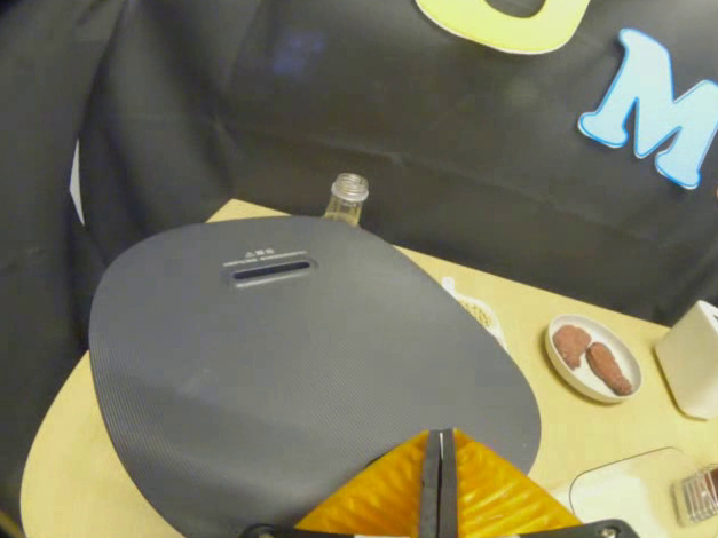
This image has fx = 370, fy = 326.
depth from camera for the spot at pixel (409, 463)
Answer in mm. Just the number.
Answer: 121
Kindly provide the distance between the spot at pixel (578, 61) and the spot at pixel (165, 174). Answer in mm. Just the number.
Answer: 896
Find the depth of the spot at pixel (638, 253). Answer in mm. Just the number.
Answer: 737
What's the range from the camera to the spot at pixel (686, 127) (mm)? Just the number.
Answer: 520
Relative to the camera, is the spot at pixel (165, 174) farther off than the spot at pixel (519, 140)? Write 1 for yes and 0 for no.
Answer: 1
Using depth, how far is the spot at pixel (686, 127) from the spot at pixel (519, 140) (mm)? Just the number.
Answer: 438
